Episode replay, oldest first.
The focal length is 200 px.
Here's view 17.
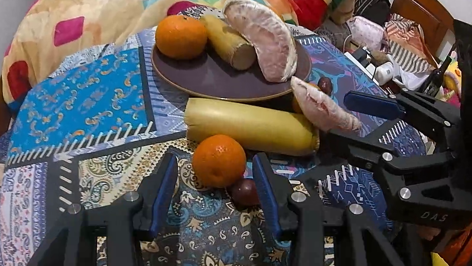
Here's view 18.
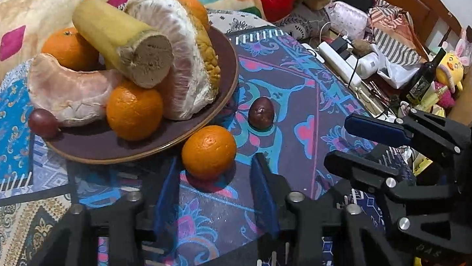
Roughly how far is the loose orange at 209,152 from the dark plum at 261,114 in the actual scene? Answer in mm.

60

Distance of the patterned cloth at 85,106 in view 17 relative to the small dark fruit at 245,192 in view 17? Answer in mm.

185

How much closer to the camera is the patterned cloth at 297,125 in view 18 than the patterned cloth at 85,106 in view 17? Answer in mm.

31

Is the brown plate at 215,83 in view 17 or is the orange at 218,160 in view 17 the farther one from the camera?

brown plate

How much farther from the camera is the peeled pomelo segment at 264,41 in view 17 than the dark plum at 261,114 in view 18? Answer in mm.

54

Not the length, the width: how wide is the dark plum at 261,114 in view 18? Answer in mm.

21

